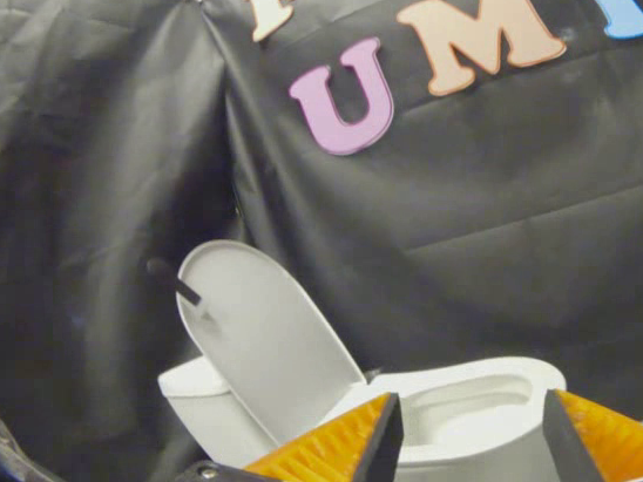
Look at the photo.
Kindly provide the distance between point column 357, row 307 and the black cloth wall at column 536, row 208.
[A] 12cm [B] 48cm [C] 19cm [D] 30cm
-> [B] 48cm
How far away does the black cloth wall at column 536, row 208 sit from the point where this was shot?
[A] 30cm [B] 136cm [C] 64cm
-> [C] 64cm
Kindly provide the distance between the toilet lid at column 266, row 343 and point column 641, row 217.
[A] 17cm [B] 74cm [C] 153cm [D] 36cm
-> [B] 74cm
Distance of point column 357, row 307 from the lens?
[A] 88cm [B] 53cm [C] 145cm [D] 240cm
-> [A] 88cm
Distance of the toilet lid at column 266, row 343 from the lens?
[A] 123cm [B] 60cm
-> [B] 60cm
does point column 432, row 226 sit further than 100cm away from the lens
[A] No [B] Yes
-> [A] No
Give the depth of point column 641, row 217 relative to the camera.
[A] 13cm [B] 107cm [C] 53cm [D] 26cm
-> [C] 53cm
